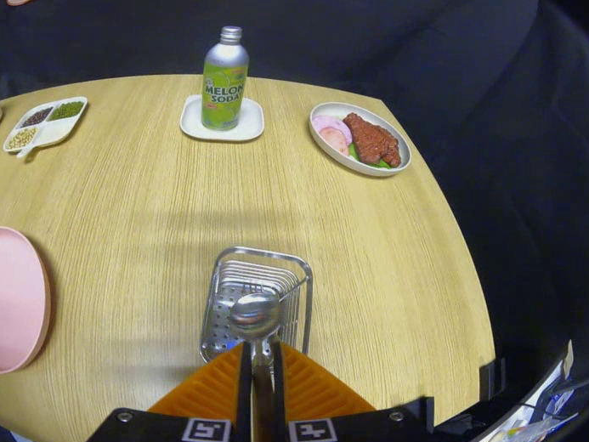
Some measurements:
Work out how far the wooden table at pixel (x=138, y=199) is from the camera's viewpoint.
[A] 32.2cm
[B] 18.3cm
A
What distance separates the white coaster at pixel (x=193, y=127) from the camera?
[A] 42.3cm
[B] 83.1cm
A
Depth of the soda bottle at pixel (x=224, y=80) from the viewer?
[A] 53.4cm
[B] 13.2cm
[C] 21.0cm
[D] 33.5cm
D
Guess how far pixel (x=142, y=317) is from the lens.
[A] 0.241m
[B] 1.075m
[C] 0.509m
A
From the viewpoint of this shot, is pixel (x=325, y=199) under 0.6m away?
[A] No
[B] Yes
B
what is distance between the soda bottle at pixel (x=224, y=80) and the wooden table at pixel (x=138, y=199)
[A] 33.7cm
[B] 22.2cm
B
